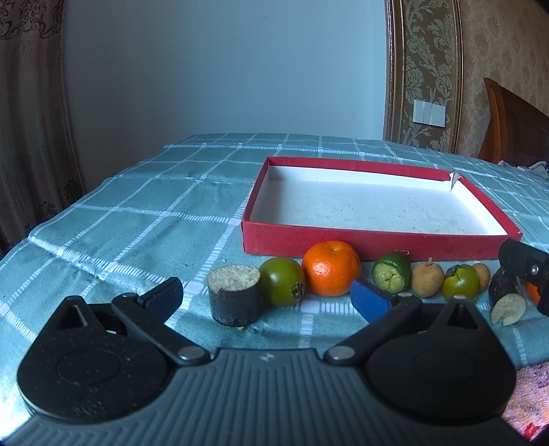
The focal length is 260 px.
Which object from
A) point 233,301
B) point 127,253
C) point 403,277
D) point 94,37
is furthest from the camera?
point 94,37

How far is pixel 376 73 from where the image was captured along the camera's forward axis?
765 mm

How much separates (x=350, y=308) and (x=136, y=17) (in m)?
1.070

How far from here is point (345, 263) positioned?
0.554 feet

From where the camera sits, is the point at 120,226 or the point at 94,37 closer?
the point at 120,226

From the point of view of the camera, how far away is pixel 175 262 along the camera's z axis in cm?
21.6

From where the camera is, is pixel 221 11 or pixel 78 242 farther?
pixel 221 11

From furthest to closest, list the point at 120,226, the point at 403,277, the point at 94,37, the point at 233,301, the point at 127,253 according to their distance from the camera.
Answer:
the point at 94,37, the point at 120,226, the point at 127,253, the point at 403,277, the point at 233,301

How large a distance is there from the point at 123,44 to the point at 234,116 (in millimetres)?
533

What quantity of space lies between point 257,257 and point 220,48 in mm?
811

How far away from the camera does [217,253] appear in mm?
230

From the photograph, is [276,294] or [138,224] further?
[138,224]

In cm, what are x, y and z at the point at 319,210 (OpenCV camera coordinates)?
(6.1, -0.8, 29.0)

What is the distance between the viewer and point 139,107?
800 millimetres

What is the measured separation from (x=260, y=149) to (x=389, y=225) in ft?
1.179

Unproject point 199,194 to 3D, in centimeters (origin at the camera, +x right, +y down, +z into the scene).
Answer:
(-9.3, -3.2, 34.2)

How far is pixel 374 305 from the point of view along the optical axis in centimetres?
10.9

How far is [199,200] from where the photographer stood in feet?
1.067

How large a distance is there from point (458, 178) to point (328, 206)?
0.821ft

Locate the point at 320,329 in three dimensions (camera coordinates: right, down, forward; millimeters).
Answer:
(36, 74, 155)

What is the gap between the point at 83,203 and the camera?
331 mm

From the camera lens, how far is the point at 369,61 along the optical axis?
75.0cm

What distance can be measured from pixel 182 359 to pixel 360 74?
0.978 metres
